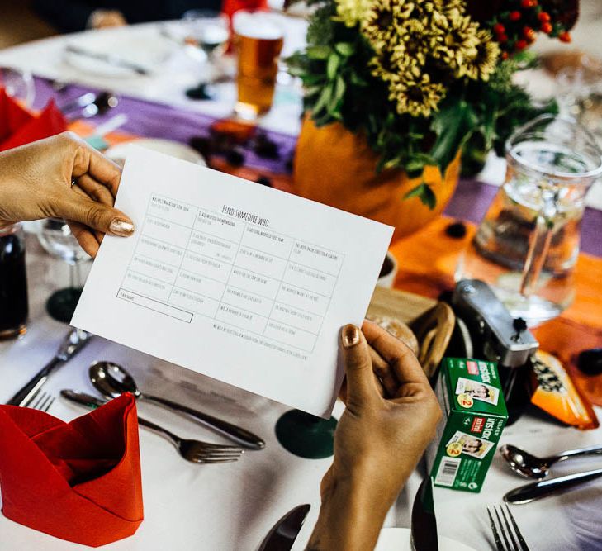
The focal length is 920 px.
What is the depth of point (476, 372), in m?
0.777
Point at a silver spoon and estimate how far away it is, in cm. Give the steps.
Pixel: (126, 383)
Edge pixels: (88, 370), (263, 446)
Span in the image = √((263 - 88)² + (446 - 370)²) = 191 px
Physical span ≈ 17.4 cm
Distance = focal length · physical span / span in the image = 920 · 17.4 / 191 = 83.8 cm
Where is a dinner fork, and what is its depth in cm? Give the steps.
Pixel: (179, 442)
Edge pixels: (60, 391), (237, 460)
Span in the image = √((237 - 60)² + (460 - 391)²) = 190 px
Physical span ≈ 16.4 cm
Distance = focal length · physical span / span in the image = 920 · 16.4 / 190 = 79.4 cm
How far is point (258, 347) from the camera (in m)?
0.742
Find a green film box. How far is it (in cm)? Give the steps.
Pixel: (466, 424)
Edge pixels: (458, 488), (475, 359)
Span in the image = √((475 - 458)² + (488 - 359)²) = 130 px
Physical span ≈ 10.8 cm
Distance = focal length · physical span / span in the image = 920 · 10.8 / 130 = 76.4 cm
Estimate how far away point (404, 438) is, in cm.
69.9
